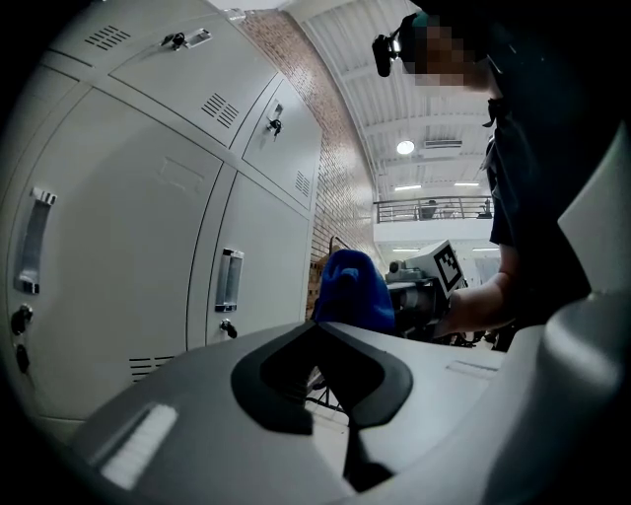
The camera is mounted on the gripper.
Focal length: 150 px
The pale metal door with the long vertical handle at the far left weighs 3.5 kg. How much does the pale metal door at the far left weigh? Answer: The door at the far left weighs 3.5 kg.
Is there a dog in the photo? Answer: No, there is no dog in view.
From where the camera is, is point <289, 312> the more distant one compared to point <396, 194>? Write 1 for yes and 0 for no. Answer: 0
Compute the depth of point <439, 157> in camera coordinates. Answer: 331 cm
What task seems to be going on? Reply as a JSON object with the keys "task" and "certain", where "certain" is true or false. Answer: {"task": "a person is handling a hand-held gripper device beside metal storage units", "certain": false}
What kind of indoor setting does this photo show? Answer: It shows a large indoor space with a brick wall, a high white ceiling and a railed upper level.
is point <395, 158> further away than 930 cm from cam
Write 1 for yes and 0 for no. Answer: 0
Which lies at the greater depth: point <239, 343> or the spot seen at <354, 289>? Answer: the spot seen at <354, 289>
